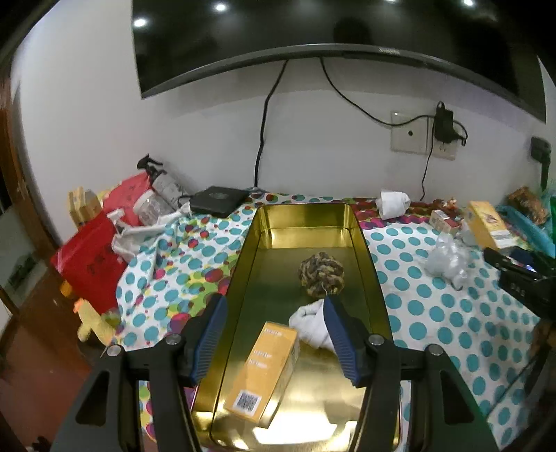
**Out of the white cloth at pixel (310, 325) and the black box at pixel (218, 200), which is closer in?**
white cloth

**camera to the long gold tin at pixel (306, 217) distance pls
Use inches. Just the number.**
14.0

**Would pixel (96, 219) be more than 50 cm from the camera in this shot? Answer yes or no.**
no

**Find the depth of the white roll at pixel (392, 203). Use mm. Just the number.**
346

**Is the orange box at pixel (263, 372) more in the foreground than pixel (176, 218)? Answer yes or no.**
yes

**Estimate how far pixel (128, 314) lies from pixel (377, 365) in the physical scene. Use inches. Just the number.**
12.9

